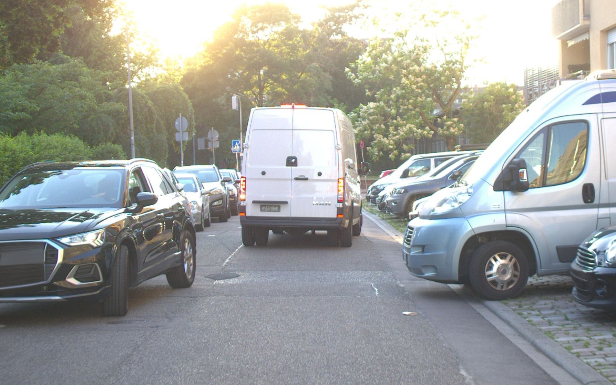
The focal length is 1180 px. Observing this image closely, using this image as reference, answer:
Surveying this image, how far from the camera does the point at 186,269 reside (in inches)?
559

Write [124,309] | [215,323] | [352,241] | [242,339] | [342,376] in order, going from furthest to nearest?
1. [352,241]
2. [124,309]
3. [215,323]
4. [242,339]
5. [342,376]

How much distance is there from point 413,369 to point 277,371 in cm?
99

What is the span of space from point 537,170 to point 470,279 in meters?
1.54

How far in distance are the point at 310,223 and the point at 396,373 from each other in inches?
502

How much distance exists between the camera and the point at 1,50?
2582 cm

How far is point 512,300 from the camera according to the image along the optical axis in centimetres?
1289

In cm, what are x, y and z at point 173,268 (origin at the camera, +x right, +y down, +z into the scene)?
(-155, 87, 1358)

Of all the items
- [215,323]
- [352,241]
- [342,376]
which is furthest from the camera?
[352,241]

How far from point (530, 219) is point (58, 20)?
16.6 m

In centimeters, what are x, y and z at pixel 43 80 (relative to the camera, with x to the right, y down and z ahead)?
(-996, -421, 4447)

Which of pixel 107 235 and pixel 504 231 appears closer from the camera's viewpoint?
pixel 107 235

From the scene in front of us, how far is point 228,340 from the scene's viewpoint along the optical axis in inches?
389

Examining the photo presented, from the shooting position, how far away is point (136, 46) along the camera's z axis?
7884 cm

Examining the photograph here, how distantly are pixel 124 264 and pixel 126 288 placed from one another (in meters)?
0.23

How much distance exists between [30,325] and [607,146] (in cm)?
640

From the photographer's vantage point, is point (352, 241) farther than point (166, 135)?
No

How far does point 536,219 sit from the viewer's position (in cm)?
1299

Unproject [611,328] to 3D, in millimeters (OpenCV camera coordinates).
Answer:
(2674, 1192, 10411)

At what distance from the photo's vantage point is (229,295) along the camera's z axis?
43.8ft

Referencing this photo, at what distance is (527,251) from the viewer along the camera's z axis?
13.0 meters

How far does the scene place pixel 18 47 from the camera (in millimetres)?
27746
